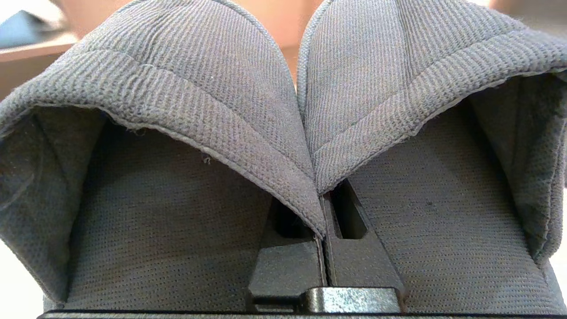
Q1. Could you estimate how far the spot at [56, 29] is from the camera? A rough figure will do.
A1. ~71 cm

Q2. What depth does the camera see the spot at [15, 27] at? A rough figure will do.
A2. ~66 cm

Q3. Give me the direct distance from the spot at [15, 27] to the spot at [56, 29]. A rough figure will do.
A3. ~8 cm

